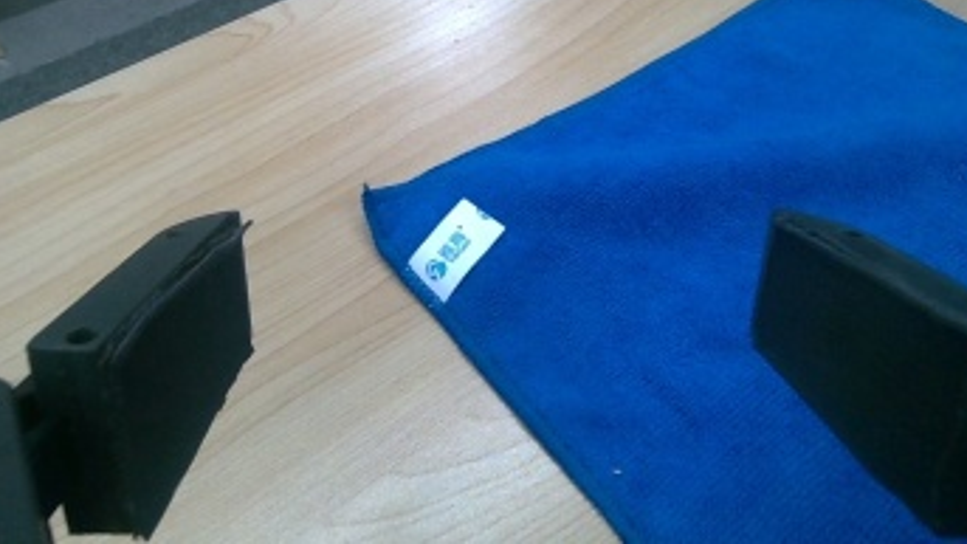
Q: To bring the small white tag over to the blue cloth at column 838, row 111, does the robot need to move it down or up in the image?
A: up
Q: With the blue cloth at column 838, row 111 as reference, answer right or left: where is the small white tag in the image?
A: left
Q: So the gripper opens to 30 millimeters. Is the small white tag narrow enough for it?
A: yes
